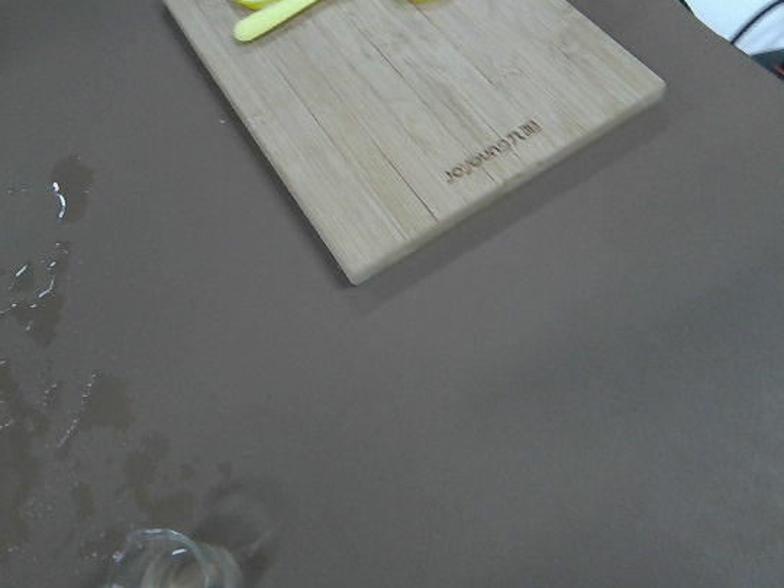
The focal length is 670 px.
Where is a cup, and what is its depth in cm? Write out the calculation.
Pixel: (155, 558)
Opposite edges: (113, 558), (234, 558)
Size in the image = 234 − 113 = 121 px
Real size ≈ 6.9 cm
Distance = focal length × real size ÷ size in the image = 670 × 6.9 ÷ 121 = 38.2 cm
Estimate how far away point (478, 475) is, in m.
0.356
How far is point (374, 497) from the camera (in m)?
0.360
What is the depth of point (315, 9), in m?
0.515
